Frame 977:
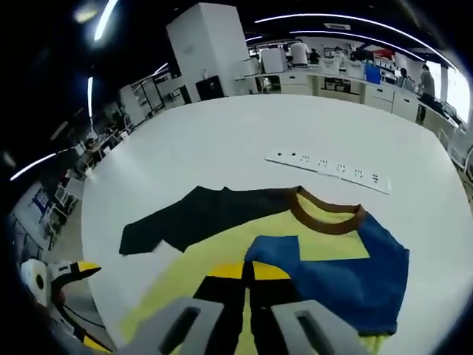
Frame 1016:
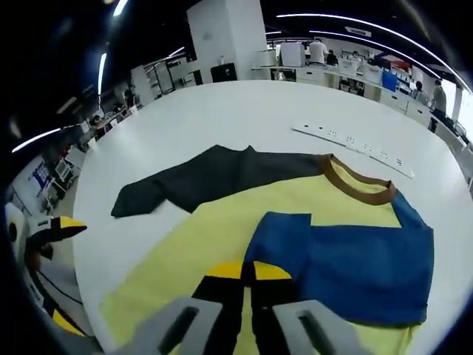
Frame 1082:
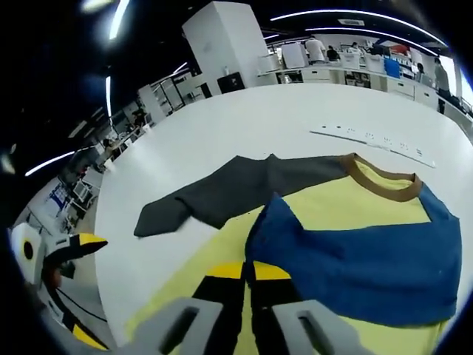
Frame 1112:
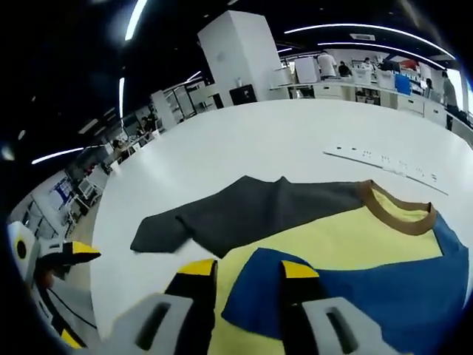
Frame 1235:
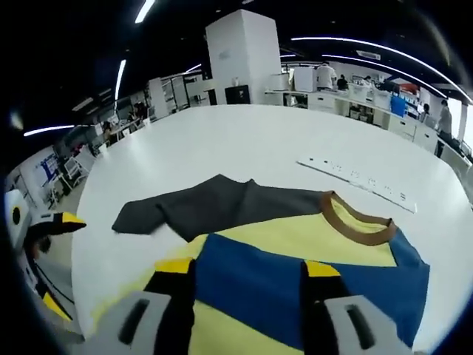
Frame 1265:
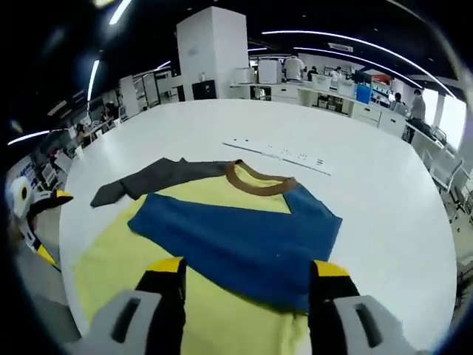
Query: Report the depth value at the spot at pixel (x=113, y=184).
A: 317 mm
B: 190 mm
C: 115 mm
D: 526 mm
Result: A
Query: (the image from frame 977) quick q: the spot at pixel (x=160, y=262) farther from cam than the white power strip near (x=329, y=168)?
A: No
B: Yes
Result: A
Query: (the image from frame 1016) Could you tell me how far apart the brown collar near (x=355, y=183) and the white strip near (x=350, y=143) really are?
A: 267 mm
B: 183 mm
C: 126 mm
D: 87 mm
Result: C
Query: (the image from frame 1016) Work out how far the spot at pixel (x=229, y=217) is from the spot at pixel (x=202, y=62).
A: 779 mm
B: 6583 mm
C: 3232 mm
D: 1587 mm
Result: C
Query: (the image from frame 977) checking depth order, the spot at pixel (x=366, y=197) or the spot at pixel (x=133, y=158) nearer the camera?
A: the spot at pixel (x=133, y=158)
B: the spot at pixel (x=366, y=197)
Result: B
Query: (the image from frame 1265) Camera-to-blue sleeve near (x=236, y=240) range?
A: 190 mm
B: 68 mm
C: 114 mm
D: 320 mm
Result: A
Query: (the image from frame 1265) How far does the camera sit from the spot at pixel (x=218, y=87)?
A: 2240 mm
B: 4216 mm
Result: A
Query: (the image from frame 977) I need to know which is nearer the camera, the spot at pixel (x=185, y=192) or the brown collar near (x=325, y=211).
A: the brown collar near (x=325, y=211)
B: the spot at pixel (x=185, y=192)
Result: A
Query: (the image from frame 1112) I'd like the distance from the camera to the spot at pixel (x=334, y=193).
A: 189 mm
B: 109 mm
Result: A
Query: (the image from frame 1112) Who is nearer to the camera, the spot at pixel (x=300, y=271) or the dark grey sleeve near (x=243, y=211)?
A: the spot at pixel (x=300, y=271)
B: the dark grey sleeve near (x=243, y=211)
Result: A
